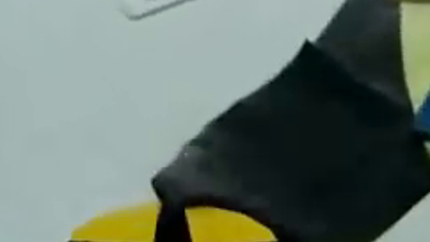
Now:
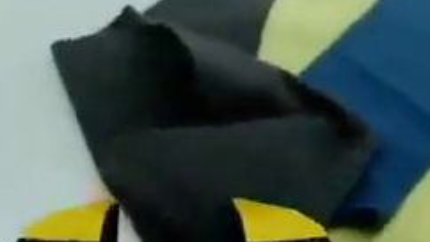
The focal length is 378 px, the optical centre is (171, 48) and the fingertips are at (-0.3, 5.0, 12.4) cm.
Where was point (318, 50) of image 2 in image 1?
out of view
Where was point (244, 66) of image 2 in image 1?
[398, 83]
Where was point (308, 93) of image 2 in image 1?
out of view
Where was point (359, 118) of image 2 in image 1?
out of view
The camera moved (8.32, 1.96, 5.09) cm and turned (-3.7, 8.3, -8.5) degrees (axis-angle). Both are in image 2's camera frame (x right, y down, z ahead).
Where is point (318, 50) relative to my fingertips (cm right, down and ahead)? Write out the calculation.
In image 1: out of view, so can't triangulate
Estimated depth ≈ 21.9 cm
Right of the camera ≈ 9.0 cm
Down from the camera ≈ 0.2 cm
From the fingertips = (right, down, depth) − fingertips = (9.0, 0.2, 21.9) − (-0.3, 5.0, 12.4) = (9.3, -4.8, 9.5) cm
Is that point where the fingertips would close? no
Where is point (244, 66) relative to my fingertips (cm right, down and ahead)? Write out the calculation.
In image 1: (398, 83)
Lens distortion: too large to triangulate
Estimated depth ≈ 17.9 cm
Right of the camera = (x − centre x) × depth / focal length = (244 − 171) × 17.9 / 378 = 3.5 cm
Down from the camera = (y − centre y) × depth / focal length = (66 − 48) × 17.9 / 378 = 0.9 cm
From the fingertips = (right, down, depth) − fingertips = (3.5, 0.9, 17.9) − (-0.3, 5.0, 12.4) = (3.8, -4.1, 5.5) cm
Is that point where the fingertips would close? no
